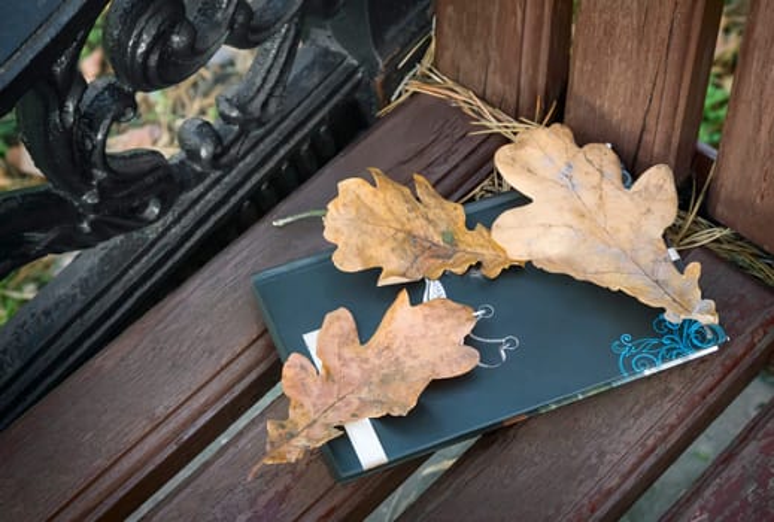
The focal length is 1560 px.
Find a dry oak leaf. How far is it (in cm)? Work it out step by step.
Position in the image: (597, 222)
Opposite edges: (501, 148), (716, 315)
Span in pixels = √((716 - 501)² + (315 - 148)²) = 272 px
Physical span ≈ 12.0 cm
Distance = focal length · physical span / span in pixels = 1560 · 12.0 / 272 = 68.8 cm
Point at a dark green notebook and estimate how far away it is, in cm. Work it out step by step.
Position in the image: (513, 342)
Opposite edges: (272, 333), (715, 346)
Span in pixels = √((715 - 272)² + (346 - 333)²) = 443 px
Physical span ≈ 19.2 cm
Distance = focal length · physical span / span in pixels = 1560 · 19.2 / 443 = 67.6 cm
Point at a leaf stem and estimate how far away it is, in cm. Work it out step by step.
Position in the image: (299, 217)
Opposite edges: (272, 224), (327, 211)
Span in pixels = √((327 - 272)² + (224 - 211)²) = 57 px
Physical span ≈ 2.7 cm
Distance = focal length · physical span / span in pixels = 1560 · 2.7 / 57 = 73.9 cm
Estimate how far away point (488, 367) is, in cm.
66.7
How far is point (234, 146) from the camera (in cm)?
79.1
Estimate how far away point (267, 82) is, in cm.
78.2
